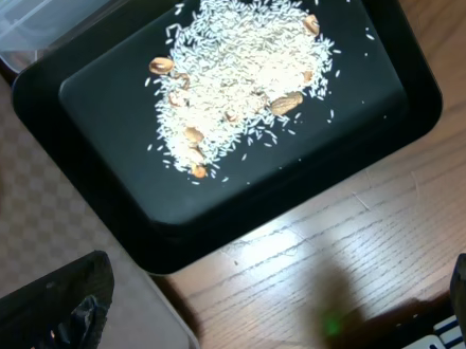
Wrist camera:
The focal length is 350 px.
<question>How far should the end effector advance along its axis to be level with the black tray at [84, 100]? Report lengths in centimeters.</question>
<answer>Something like 20.2 centimeters.</answer>
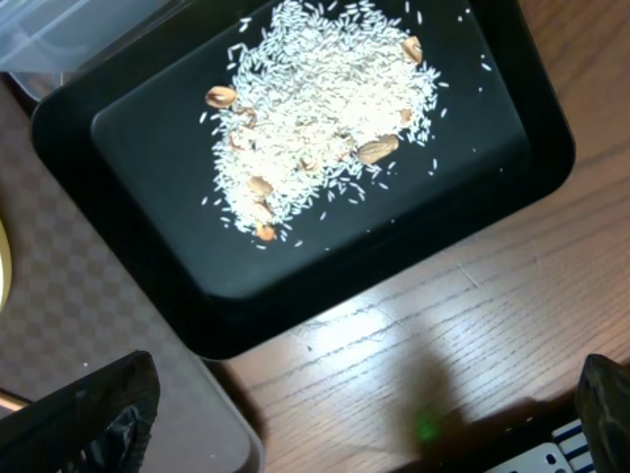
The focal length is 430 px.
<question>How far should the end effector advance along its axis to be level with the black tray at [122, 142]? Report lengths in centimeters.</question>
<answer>Something like 20.3 centimeters.</answer>
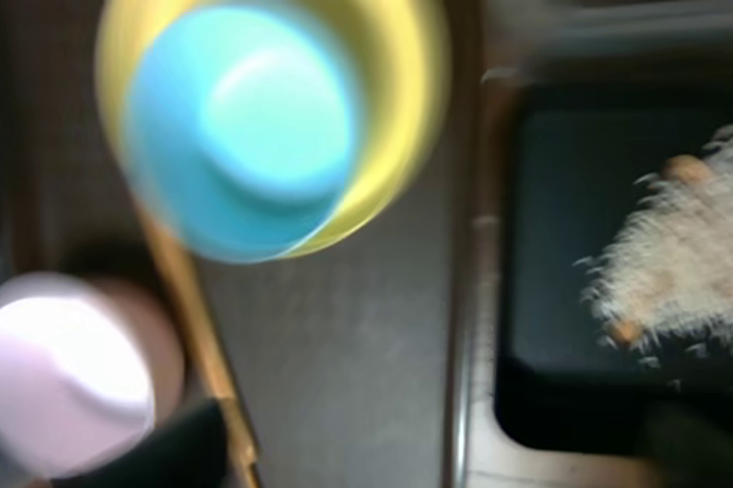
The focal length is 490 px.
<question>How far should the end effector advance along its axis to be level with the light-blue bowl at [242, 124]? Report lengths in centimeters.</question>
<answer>Something like 21.4 centimeters.</answer>
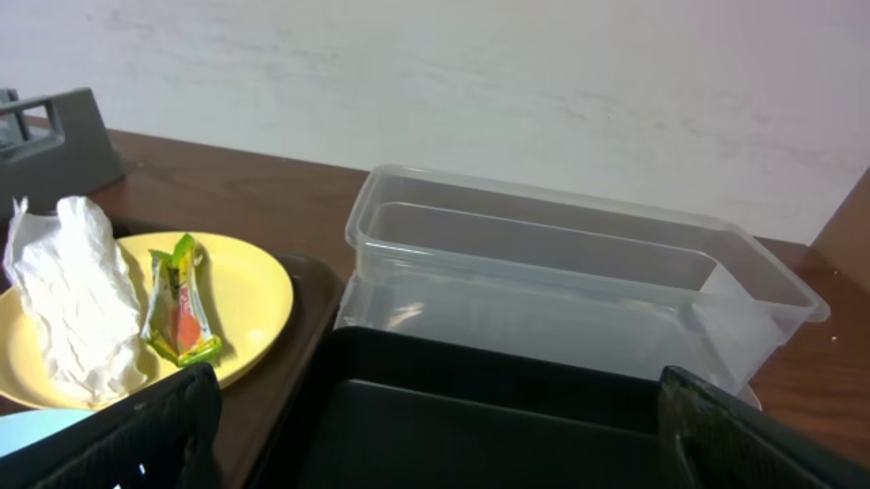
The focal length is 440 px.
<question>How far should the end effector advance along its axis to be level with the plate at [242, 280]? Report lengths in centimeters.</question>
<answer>Something like 24.5 centimeters.</answer>
